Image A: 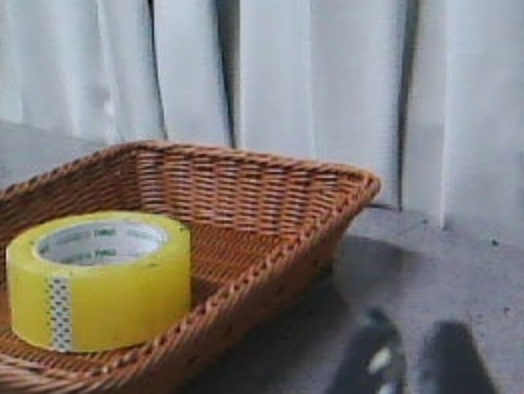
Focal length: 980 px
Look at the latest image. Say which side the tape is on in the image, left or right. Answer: Left
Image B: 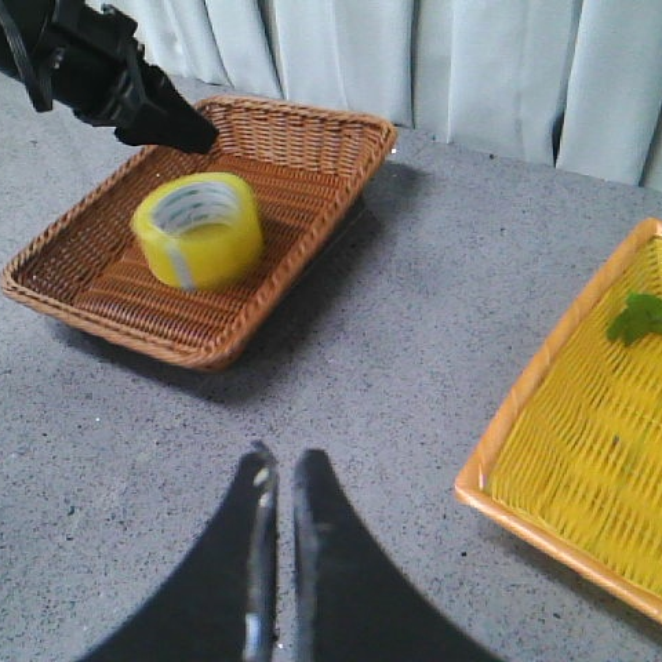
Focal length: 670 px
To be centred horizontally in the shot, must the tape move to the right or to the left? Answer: Right
